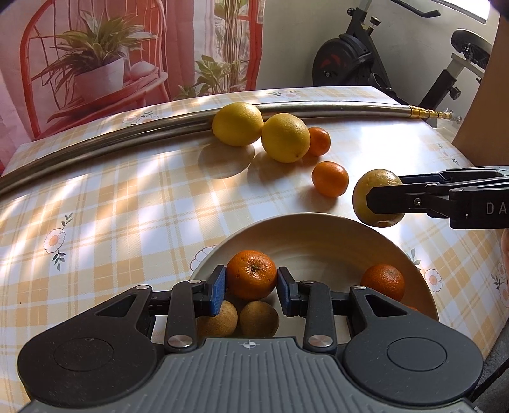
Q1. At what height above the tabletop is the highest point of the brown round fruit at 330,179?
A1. Its top is 30 mm up.

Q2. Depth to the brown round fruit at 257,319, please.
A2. That's 133 mm.

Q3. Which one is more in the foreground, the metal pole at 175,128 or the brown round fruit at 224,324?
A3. The brown round fruit is nearer the lens.

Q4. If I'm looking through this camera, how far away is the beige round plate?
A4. The depth is 189 mm.

